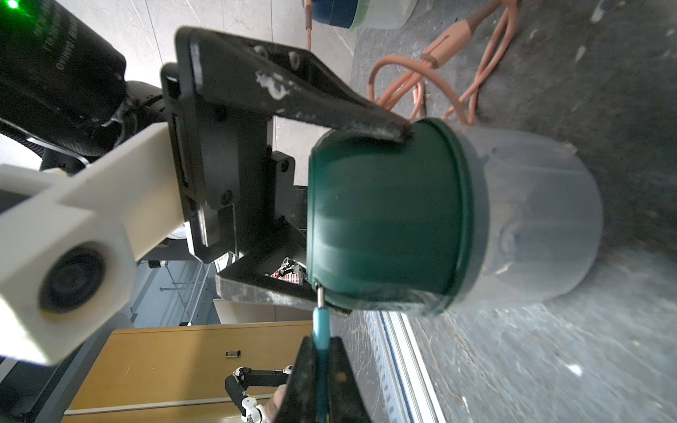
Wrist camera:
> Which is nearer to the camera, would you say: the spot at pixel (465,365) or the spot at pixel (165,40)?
The spot at pixel (465,365) is closest.
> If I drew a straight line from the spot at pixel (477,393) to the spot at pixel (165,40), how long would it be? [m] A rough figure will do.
About 0.75 m, straight-line.
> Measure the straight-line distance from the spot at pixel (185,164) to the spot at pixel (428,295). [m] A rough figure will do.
About 0.12 m apart.
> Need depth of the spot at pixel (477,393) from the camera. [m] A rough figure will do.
0.16 m or so.
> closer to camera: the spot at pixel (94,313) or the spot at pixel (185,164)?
The spot at pixel (94,313) is closer.
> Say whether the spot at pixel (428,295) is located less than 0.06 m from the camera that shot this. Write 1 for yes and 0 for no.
0
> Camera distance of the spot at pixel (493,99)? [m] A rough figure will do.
0.15 m from the camera.
